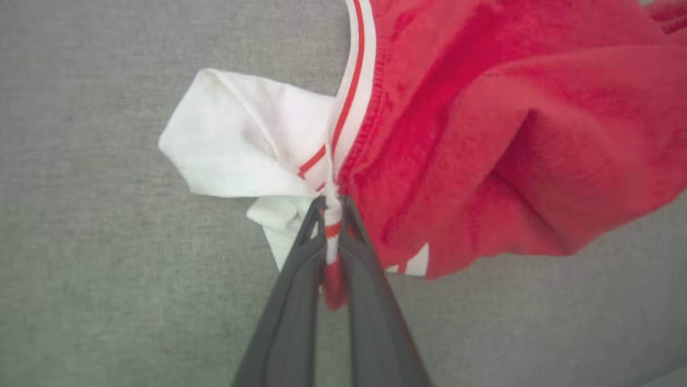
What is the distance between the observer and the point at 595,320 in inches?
5.43

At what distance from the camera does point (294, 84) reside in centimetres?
14.8

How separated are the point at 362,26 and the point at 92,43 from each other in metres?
0.16

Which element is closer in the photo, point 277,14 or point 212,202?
point 212,202

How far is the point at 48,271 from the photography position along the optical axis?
0.354 feet

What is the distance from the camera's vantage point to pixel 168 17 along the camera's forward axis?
157 mm

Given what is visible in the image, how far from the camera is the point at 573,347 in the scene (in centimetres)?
13.3

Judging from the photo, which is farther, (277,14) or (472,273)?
(277,14)

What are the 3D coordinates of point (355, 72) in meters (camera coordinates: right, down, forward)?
(0.007, -0.057, 0.135)

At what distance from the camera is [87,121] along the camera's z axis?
0.13m

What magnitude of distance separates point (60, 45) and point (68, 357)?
0.543 feet

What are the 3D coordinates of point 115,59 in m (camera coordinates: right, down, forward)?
(-0.126, -0.070, 0.142)

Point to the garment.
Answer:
(483, 134)

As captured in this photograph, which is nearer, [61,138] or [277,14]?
[61,138]

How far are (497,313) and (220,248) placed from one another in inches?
5.52

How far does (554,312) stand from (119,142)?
0.24m

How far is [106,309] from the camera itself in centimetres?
10.8

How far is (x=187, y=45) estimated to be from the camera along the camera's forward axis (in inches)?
5.92
